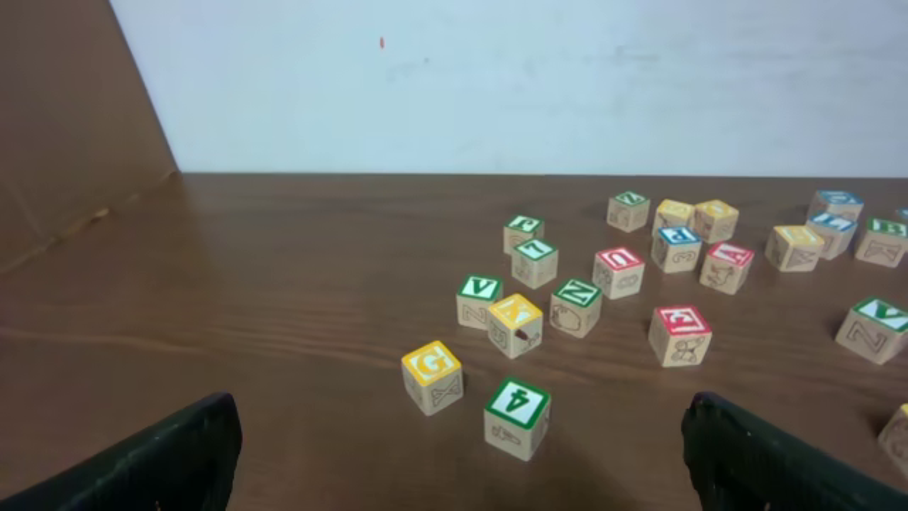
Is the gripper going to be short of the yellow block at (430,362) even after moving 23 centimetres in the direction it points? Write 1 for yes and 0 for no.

0

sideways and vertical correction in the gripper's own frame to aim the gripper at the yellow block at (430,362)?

Left by 1.7 centimetres / down by 12.2 centimetres.

